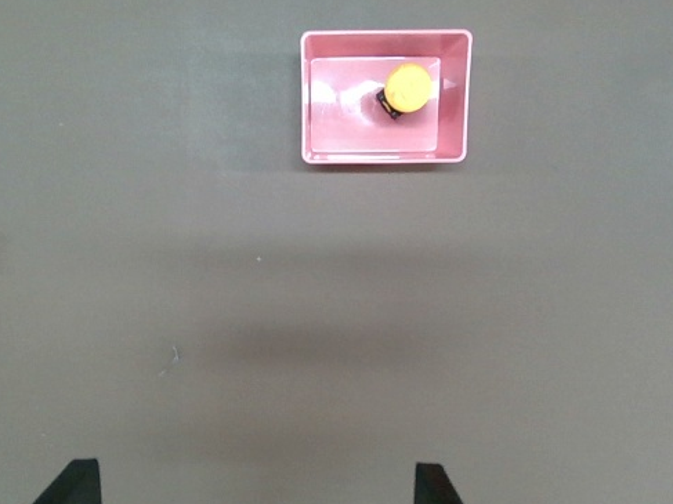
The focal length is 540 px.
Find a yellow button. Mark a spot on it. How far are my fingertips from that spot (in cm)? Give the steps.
Where the fingertips would meet: at (262, 477), depth ≈ 16.4 cm
Yellow button: at (409, 83), depth ≈ 44.3 cm
Forward = object depth − fingertip depth = 44.3 − 16.4 = 27.9 cm
Right of the fingertips ≈ 10.4 cm
Down from the fingertips ≈ -22.5 cm
Distance = √(forward² + right² + down²) = √(27.9² + 10.4² + (-22.5)²) = 37.3 cm
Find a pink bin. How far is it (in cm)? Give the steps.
Location: (344, 65)
Edges: (386, 31), (386, 162)
Size in pixels = 162 − 31 = 131 px
True size ≈ 12.4 cm
Depth = focal length × true size ÷ size in pixels = 540 × 12.4 ÷ 131 = 51.1 cm
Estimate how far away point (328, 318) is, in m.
0.57
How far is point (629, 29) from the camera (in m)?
0.51
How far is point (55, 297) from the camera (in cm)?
57.0
